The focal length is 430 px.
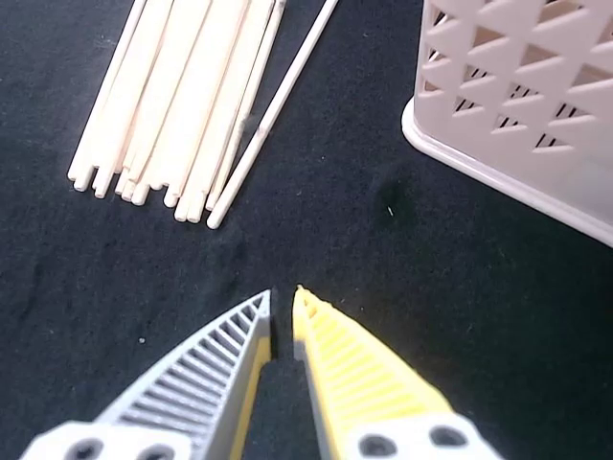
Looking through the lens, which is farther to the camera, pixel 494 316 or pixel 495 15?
pixel 494 316

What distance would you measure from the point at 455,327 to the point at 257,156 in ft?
0.361

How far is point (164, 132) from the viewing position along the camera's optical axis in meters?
0.211

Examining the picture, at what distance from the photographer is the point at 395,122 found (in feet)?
0.646

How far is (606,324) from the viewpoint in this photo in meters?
0.154

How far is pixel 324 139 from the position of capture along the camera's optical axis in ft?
0.652

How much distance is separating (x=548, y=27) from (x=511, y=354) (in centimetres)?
10.6

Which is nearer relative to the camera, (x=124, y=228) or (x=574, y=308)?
(x=574, y=308)

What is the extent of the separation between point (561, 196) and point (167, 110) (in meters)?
0.178

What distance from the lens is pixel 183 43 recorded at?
23.2 cm

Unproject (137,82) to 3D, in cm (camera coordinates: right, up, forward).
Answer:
(-8.2, 7.3, 22.6)

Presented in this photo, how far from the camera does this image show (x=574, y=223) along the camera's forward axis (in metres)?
0.166

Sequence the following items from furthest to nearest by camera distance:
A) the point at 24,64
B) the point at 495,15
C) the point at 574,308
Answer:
1. the point at 24,64
2. the point at 574,308
3. the point at 495,15

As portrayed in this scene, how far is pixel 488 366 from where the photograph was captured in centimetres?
15.4

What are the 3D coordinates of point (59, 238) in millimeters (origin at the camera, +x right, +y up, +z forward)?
(-107, -6, 198)

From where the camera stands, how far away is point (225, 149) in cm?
20.3

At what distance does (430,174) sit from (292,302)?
0.259 feet

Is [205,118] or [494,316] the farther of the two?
[205,118]

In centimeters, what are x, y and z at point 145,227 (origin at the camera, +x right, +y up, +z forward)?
(-6.7, -0.1, 19.4)

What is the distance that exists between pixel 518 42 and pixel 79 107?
0.668 ft

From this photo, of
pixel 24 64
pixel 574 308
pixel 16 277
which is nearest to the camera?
pixel 574 308

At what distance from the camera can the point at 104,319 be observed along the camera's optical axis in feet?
0.592

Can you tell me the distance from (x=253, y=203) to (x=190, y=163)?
3.8 centimetres
